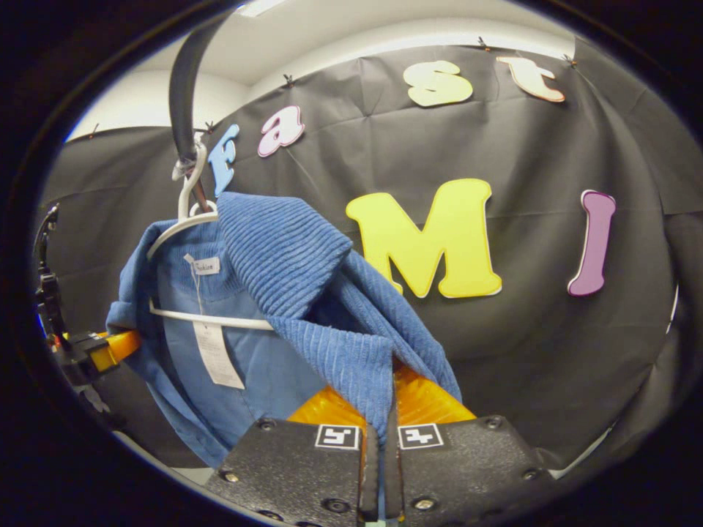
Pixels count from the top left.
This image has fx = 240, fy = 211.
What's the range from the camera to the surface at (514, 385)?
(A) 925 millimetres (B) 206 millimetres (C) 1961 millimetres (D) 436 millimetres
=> D
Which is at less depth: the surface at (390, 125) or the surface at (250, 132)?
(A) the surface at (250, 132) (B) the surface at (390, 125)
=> B
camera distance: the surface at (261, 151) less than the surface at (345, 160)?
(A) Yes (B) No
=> B
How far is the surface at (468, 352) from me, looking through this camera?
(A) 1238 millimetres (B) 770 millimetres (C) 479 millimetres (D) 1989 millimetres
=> C
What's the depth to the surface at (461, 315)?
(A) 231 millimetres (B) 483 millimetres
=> B
